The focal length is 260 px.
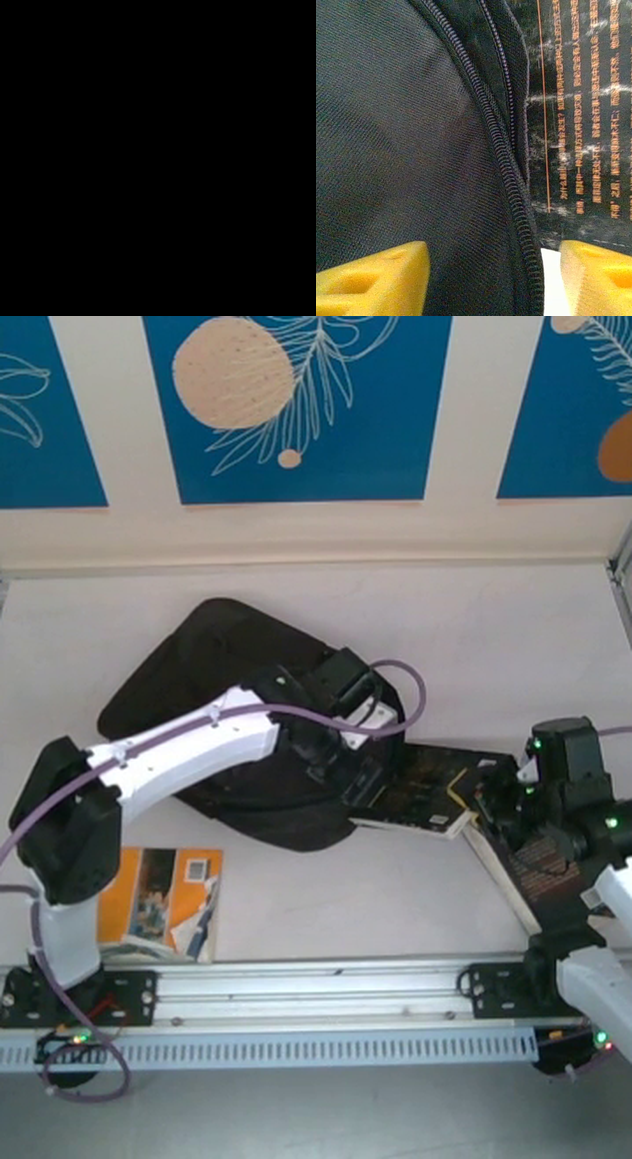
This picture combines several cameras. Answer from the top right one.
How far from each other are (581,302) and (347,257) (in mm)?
97

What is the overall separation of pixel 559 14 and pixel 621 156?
67mm

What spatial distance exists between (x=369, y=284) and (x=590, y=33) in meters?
0.123

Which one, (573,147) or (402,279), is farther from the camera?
(573,147)

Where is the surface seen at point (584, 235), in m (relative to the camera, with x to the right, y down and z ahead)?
(0.051, 0.036, 0.117)

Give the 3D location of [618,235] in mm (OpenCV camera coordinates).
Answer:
(63, 34, 110)

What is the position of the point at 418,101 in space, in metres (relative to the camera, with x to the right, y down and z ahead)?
(-0.026, -0.026, 0.123)

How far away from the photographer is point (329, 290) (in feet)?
0.212

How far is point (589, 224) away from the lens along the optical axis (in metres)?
0.115

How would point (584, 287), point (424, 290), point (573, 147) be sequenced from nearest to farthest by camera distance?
point (584, 287)
point (424, 290)
point (573, 147)

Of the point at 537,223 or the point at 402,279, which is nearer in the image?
the point at 402,279

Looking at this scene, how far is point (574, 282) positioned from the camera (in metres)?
0.077

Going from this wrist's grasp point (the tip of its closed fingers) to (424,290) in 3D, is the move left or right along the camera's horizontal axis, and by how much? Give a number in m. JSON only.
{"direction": "left", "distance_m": 0.025}

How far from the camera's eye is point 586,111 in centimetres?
11.1

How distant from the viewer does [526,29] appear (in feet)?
0.394

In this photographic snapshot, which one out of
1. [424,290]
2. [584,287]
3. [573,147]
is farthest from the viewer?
[573,147]

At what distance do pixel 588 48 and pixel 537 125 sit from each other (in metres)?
0.040

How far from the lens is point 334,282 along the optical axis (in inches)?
2.67

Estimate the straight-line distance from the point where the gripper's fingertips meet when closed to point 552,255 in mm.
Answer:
48

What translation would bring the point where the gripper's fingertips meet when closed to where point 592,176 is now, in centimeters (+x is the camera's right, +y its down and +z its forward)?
(4.6, -2.6, 1.9)

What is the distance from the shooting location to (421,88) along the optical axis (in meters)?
0.122

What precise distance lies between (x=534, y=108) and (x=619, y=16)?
5.0 centimetres

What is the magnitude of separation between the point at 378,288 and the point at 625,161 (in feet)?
0.328

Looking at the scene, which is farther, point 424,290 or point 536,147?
point 536,147

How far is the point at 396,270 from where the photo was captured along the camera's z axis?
0.234 feet

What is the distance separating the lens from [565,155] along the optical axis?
118 millimetres

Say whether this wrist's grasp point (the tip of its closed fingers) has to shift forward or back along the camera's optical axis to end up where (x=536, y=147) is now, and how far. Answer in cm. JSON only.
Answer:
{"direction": "forward", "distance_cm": 3.2}
